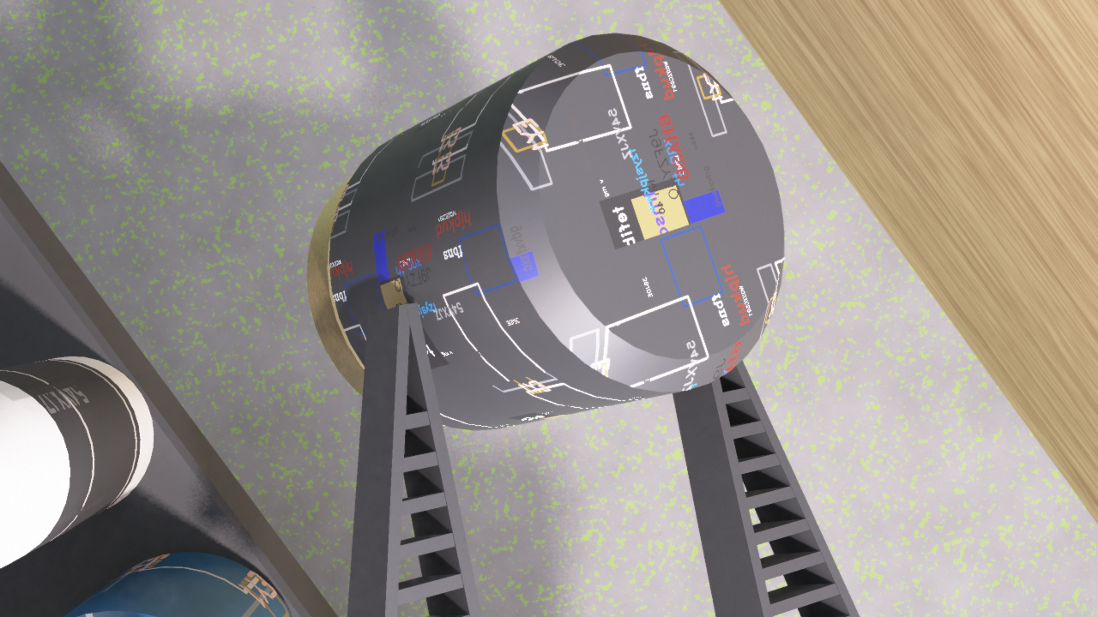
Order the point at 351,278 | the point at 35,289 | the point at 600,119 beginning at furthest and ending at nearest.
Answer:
the point at 35,289
the point at 351,278
the point at 600,119

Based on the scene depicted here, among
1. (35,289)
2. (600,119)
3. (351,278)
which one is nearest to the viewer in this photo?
(600,119)

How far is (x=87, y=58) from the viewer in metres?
1.11

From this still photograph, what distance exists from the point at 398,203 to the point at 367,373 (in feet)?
0.12

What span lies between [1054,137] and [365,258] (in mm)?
424

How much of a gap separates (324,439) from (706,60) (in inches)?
15.47

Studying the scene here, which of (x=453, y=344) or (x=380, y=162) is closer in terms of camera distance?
(x=453, y=344)

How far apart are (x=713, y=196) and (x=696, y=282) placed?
0.80 inches

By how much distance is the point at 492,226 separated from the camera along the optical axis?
11.99 inches

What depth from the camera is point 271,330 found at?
1121 mm

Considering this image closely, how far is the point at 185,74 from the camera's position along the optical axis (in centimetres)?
111.6

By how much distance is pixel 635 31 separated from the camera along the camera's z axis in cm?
111.5

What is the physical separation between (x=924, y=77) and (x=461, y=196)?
0.53 m

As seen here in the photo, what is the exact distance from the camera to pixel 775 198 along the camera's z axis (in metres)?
0.34

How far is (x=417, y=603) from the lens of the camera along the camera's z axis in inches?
44.39

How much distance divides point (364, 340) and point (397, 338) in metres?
0.03

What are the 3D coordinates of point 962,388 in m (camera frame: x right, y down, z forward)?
(0.303, 0.059, 1.123)

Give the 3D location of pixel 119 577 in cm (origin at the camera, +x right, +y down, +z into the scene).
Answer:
(-12.0, 7.5, 42.9)

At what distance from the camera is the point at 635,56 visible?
0.32m

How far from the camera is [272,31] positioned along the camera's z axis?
3.657ft

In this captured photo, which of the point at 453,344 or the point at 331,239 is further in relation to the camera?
the point at 331,239

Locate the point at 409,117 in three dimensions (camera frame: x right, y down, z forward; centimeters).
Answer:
(-10.2, -13.9, 111.7)

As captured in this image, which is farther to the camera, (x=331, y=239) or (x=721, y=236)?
(x=331, y=239)
